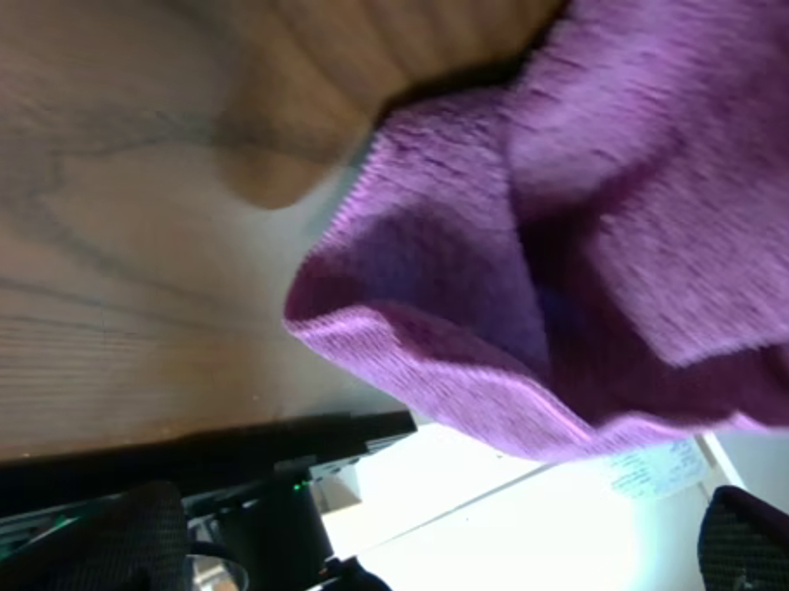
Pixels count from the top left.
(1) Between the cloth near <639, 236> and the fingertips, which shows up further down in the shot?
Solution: The fingertips are further down in the shot.
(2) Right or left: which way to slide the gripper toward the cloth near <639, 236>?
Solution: Right for the cloth near <639, 236>.
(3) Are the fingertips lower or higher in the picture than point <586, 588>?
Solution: In the picture, the fingertips appear higher than point <586, 588>.
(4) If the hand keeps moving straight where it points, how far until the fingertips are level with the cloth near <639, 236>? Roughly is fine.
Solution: 7 centimetres forward.
